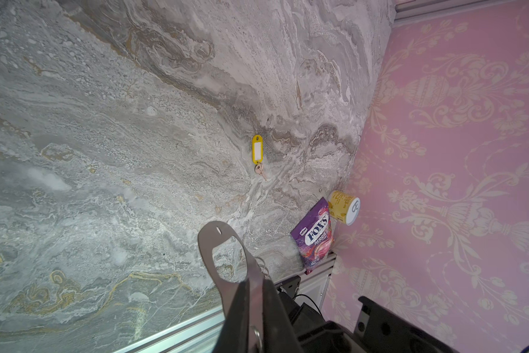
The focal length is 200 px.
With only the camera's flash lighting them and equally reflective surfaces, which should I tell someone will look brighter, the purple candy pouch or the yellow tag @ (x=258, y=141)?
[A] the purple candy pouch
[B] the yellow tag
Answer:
B
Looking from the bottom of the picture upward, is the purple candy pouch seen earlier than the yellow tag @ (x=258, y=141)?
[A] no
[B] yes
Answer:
B
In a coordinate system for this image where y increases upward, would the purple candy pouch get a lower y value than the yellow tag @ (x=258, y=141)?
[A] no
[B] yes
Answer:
B
